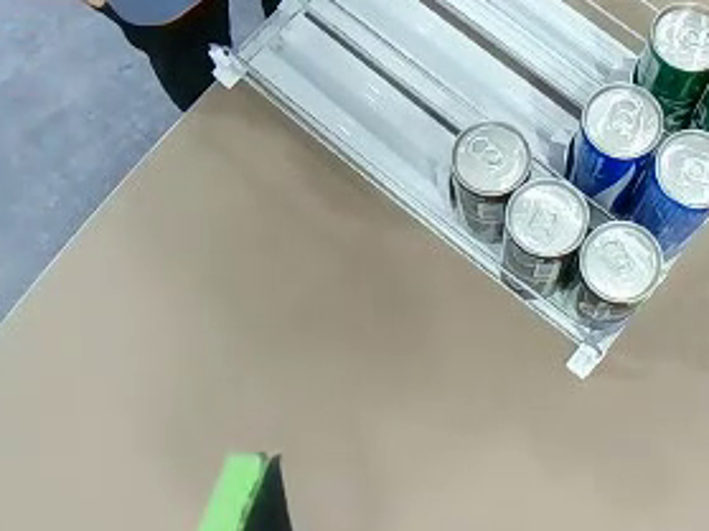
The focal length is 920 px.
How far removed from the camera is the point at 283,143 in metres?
0.717

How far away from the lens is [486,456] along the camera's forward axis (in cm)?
64.4

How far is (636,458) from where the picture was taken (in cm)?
62.9

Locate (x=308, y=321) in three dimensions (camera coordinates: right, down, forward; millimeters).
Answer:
(-35, 42, 683)

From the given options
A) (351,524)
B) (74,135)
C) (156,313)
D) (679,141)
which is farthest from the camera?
(74,135)

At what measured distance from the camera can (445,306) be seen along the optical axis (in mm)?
672

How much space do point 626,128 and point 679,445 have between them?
0.803ft

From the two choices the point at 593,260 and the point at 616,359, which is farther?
the point at 616,359

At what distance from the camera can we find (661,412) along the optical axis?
633mm

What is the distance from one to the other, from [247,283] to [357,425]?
0.135 metres

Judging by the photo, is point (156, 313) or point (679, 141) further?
point (156, 313)

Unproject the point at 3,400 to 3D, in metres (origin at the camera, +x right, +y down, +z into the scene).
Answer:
(-0.285, 0.110, 0.700)

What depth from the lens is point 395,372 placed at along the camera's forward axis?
666 mm

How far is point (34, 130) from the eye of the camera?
1.739 meters

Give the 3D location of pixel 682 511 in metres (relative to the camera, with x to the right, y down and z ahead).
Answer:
(0.230, 0.183, 0.616)

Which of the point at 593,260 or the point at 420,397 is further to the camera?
the point at 420,397

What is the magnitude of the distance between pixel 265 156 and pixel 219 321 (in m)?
0.134

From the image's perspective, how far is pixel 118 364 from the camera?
2.279 ft

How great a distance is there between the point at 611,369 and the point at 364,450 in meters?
0.189

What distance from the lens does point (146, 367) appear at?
0.691 meters

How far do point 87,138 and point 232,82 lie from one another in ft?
3.547

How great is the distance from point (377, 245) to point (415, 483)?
0.587ft

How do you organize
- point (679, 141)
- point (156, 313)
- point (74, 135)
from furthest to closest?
1. point (74, 135)
2. point (156, 313)
3. point (679, 141)
